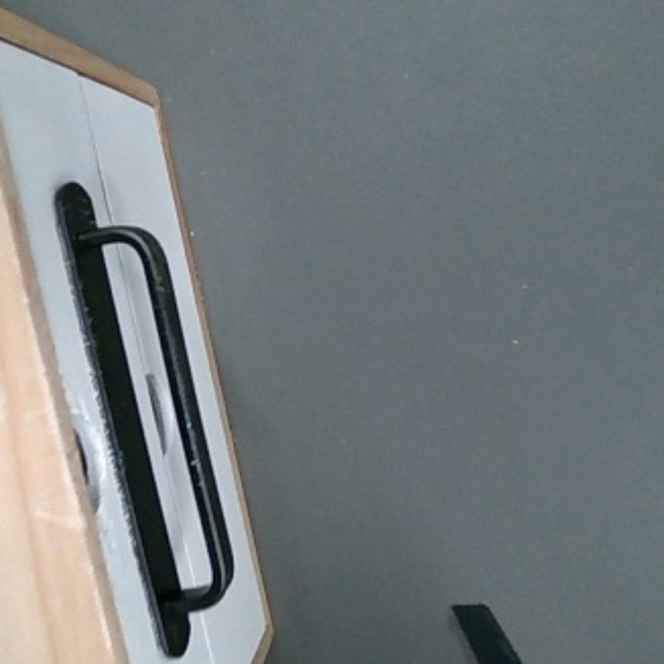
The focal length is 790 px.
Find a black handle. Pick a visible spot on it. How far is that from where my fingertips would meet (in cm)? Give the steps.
Where the fingertips would meet: at (222, 659), depth ≈ 16.4 cm
Black handle: at (173, 602), depth ≈ 33.4 cm
Ahead = object depth - fingertip depth = 33.4 - 16.4 = 17.0 cm
Right of the fingertips ≈ -3.2 cm
Down from the fingertips ≈ 4.0 cm
Total distance = √(ahead² + right² + down²) = √(17.0² + (-3.2)² + 4.0²) = 17.8 cm
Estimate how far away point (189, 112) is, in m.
0.466
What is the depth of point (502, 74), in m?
0.430
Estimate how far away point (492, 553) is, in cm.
47.3
